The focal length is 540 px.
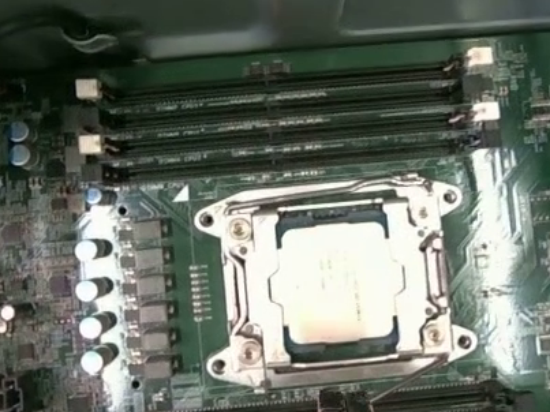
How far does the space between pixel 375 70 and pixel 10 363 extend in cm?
18.0

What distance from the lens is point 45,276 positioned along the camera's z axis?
213mm

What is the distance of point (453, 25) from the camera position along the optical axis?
201mm

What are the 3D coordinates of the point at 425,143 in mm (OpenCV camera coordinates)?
(58, -24, 206)

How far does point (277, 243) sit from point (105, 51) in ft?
0.316

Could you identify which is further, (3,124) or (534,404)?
(3,124)

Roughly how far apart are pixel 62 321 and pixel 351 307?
4.34 inches

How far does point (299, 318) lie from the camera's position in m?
0.200

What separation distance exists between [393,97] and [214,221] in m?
0.084

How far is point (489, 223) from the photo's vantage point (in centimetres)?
20.5

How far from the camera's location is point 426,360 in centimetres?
20.2

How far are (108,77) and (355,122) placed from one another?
98 millimetres

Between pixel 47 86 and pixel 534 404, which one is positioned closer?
pixel 534 404

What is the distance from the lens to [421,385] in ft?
0.664

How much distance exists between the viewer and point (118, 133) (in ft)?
0.687

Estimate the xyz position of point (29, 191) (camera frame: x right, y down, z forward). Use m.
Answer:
(-0.095, -0.006, 0.215)

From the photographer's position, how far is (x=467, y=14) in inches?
7.58

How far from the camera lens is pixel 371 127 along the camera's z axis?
0.679 feet

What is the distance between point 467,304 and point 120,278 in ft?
0.439

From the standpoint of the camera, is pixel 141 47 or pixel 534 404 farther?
pixel 141 47

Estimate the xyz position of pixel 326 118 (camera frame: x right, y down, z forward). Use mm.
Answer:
(20, -34, 209)
